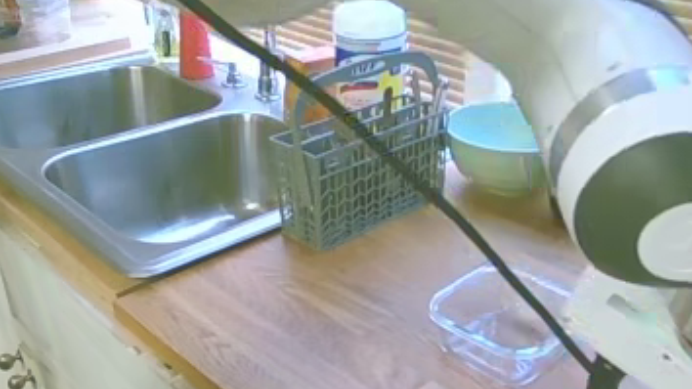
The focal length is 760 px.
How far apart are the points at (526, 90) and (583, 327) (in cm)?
18.0
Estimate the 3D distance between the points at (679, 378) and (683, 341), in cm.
3.6
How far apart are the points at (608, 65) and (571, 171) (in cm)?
5.8
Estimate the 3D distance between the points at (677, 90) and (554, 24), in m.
0.091
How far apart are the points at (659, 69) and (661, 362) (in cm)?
20.4
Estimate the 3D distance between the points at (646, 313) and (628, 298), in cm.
1.4
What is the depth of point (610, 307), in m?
0.487
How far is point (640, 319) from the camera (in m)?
0.475
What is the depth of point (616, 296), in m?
0.482
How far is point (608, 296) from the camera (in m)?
0.485
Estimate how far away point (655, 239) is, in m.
0.324
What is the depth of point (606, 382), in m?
0.523
